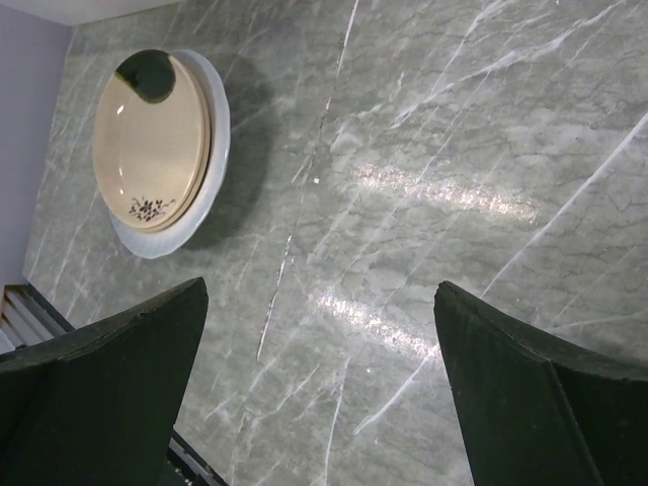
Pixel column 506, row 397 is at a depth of 86 millimetres.
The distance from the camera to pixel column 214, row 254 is 351 millimetres.
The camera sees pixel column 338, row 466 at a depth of 263 millimetres.
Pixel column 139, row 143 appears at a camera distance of 365 millimetres.
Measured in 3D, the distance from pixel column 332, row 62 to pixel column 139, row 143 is 197 millimetres.
